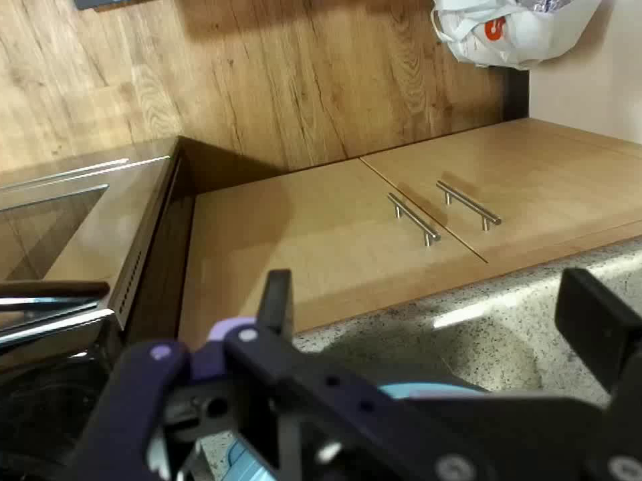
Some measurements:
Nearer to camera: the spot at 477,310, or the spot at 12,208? the spot at 477,310
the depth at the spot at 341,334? about 500mm
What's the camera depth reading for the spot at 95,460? about 81mm
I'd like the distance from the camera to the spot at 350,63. about 1148mm
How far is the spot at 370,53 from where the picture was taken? about 1142mm
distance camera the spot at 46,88 about 1087mm
